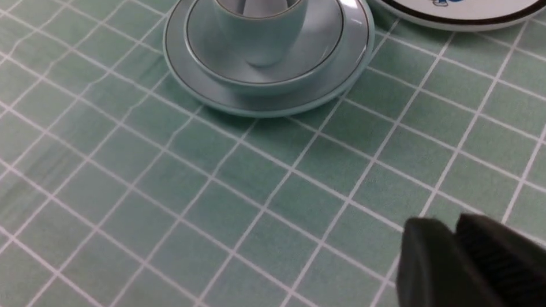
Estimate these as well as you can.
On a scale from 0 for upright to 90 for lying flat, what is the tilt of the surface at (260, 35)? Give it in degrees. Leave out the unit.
9
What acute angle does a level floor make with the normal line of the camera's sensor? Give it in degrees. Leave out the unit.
60
